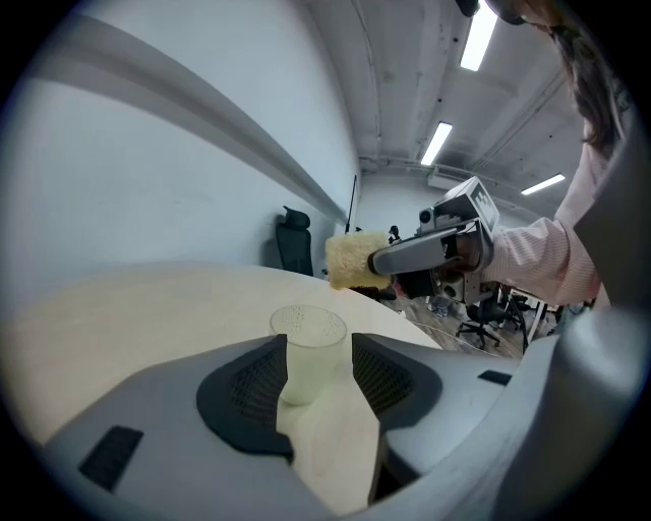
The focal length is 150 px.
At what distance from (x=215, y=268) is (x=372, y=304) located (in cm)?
60.8

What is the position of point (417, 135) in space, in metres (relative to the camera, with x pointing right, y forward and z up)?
(1.723, 2.098, 2.256)

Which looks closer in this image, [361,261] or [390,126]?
[361,261]

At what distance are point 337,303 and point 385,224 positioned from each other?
3768 millimetres

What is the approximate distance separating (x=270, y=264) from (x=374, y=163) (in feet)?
11.63

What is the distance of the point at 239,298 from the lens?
1.202ft

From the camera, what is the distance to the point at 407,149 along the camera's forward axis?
2.53m

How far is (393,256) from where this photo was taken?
0.14 m

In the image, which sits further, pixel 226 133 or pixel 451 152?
pixel 451 152

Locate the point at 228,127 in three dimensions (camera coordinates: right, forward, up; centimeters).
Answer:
(-47.8, 55.7, 66.2)

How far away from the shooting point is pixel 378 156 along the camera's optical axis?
9.641 ft

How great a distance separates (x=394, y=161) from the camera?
9.913 feet

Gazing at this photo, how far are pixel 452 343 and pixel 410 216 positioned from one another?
299.7 cm

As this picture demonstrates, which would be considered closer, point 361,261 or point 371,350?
point 371,350

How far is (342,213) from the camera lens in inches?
96.39

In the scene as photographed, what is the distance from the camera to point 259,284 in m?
0.49

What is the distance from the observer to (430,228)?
0.17 metres
